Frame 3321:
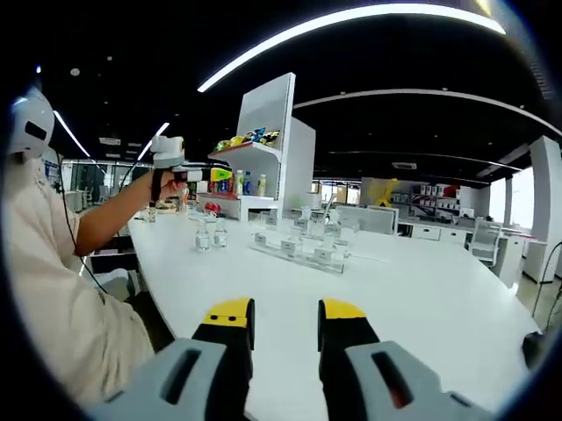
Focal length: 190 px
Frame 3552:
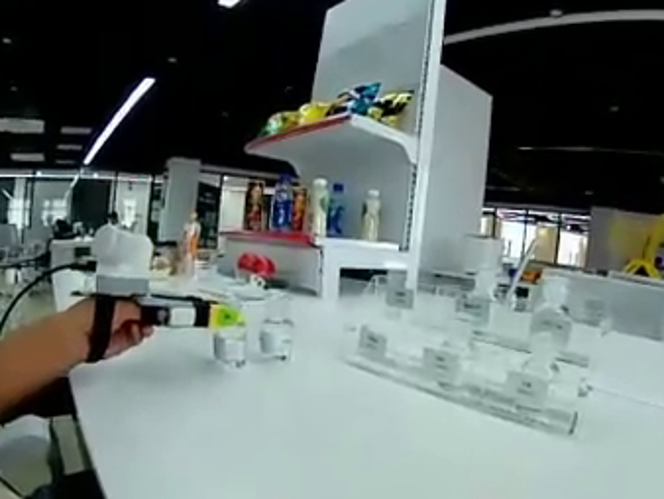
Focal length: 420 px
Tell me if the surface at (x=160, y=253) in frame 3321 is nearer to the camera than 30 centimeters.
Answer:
no
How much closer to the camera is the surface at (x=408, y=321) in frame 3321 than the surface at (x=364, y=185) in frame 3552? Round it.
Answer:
126 centimeters
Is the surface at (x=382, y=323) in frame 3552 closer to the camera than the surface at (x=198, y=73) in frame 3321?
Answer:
yes
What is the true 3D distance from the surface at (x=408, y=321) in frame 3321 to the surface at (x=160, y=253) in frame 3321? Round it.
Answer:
60 centimeters
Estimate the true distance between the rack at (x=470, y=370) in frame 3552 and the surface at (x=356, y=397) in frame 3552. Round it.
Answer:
13 centimeters
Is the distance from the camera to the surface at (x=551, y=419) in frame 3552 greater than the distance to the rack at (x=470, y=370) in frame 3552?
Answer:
no
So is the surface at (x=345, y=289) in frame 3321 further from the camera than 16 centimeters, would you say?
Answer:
yes
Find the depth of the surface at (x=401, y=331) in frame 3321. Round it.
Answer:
20 centimeters
